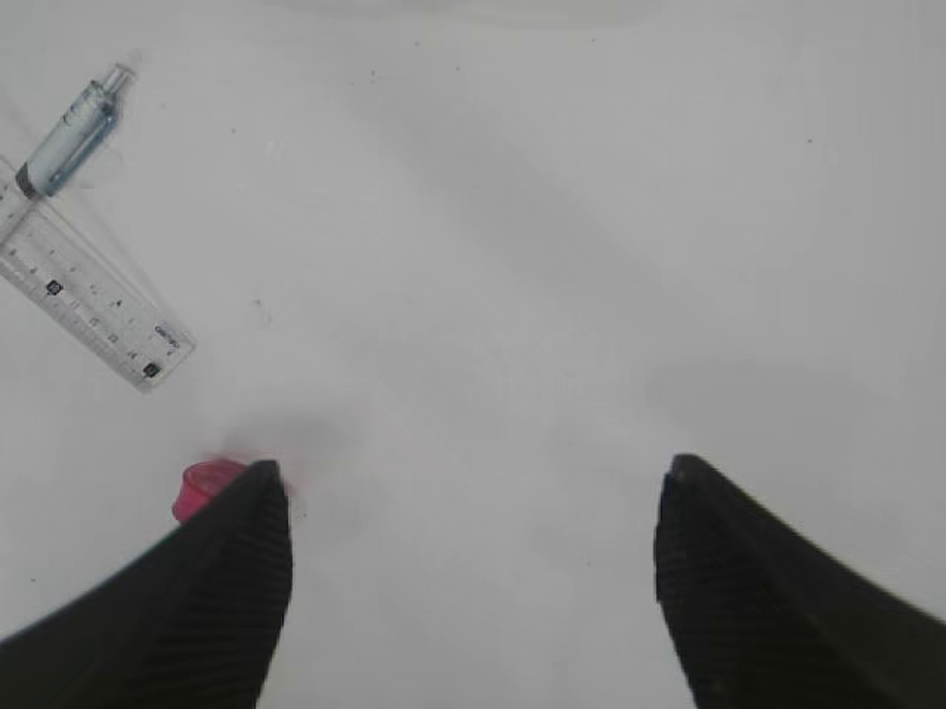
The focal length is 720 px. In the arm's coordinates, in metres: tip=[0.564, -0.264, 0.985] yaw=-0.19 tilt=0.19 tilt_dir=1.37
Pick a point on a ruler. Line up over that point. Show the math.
Ruler: pixel (48, 259)
Where the gripper would land: (459, 280)
Offset right in the image ≈ -0.169 m
Offset up in the image ≈ 0.009 m
Image right, in the arm's axes = (cos(yaw), sin(yaw)) = (cos(-0.19), sin(-0.19)) = (0.982, -0.189)
Image up, in the arm's axes = (-sin(yaw), cos(yaw)) = (0.189, 0.982)
Move = offset right × image right + offset up × image up = -0.169 × (0.982, -0.189) + 0.009 × (0.189, 0.982) = (-0.164, 0.041) m
New position = tip + move = (0.564, -0.264) + (-0.164, 0.041) = (0.400, -0.223) m
Length of the move = √((-0.164)² + 0.041²) = 0.169 m
Lined up before moving (within 0.02 m)? 0.169 ≥ 0.02, so no
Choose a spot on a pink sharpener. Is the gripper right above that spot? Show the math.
Pink sharpener: pixel (204, 479)
Where the gripper would land: (459, 280)
Offset right in the image ≈ -0.103 m
Offset up in the image ≈ -0.077 m
Image right, in the arm's axes = (cos(yaw), sin(yaw)) = (cos(-0.19), sin(-0.19)) = (0.982, -0.189)
Image up, in the arm's axes = (-sin(yaw), cos(yaw)) = (0.189, 0.982)
Move = offset right × image right + offset up × image up = -0.103 × (0.982, -0.189) + (-0.077) × (0.189, 0.982) = (-0.116, -0.056) m
New position = tip + move = (0.564, -0.264) + (-0.116, -0.056) = (0.448, -0.320) m
Length of the move = √((-0.116)² + (-0.056)²) = 0.129 m
Lined up (within 0.02 m)? 0.129 ≥ 0.02, so no
